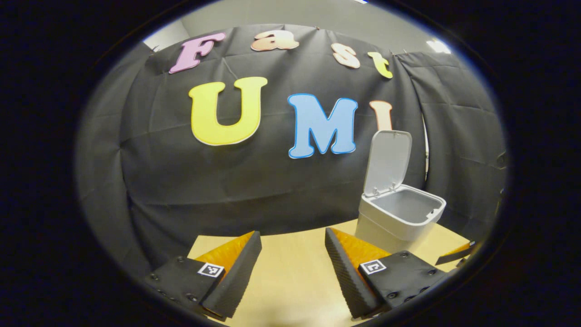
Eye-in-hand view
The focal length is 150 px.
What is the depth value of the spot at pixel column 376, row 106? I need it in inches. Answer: 25.4 inches.
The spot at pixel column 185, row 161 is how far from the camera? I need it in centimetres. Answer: 51.1 centimetres.
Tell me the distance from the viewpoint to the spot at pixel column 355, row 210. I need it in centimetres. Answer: 78.5 centimetres.
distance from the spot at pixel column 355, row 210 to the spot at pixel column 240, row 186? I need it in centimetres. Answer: 66.8 centimetres.
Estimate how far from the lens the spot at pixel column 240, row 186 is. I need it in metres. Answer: 0.597 metres.
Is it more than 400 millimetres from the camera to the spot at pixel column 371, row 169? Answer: No.
